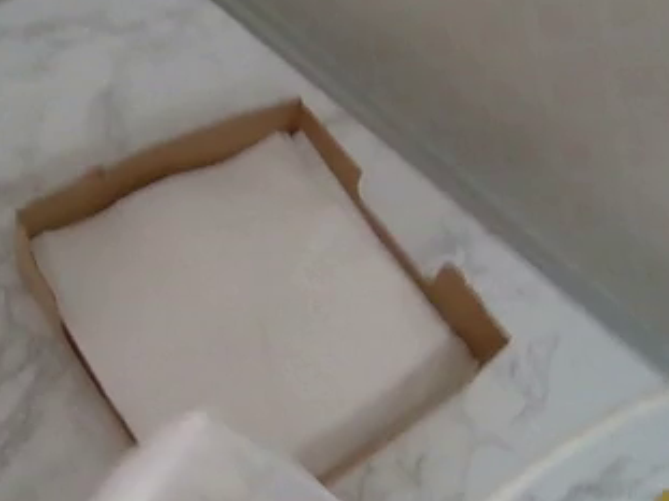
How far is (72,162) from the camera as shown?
1.764 ft

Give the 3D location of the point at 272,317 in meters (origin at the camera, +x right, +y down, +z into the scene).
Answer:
(-0.037, 0.039, 0.492)

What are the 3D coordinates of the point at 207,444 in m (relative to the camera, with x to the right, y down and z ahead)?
(-0.031, 0.046, 0.200)

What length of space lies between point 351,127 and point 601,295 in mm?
220

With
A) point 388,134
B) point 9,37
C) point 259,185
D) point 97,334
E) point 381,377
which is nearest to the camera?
point 97,334

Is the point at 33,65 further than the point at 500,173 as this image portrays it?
No

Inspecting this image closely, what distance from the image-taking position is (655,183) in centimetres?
58.7

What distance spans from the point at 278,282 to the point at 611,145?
10.08 inches

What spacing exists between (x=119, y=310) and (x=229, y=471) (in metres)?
0.273

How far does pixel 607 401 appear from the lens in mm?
556

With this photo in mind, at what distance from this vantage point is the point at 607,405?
21.80 inches

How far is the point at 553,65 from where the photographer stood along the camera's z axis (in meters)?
0.586

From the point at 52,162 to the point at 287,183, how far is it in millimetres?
152

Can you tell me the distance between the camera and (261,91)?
24.28 inches

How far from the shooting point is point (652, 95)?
0.553 meters

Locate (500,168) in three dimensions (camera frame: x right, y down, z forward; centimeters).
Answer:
(12.8, -6.3, 66.5)

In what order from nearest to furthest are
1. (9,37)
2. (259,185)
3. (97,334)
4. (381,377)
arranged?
(97,334) → (381,377) → (259,185) → (9,37)

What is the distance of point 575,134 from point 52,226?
0.362 metres

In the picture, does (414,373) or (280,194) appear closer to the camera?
(414,373)

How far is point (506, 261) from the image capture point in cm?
59.5

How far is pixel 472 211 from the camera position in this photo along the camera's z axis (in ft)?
2.037

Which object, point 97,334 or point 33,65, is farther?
point 33,65

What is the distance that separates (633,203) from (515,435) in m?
0.196
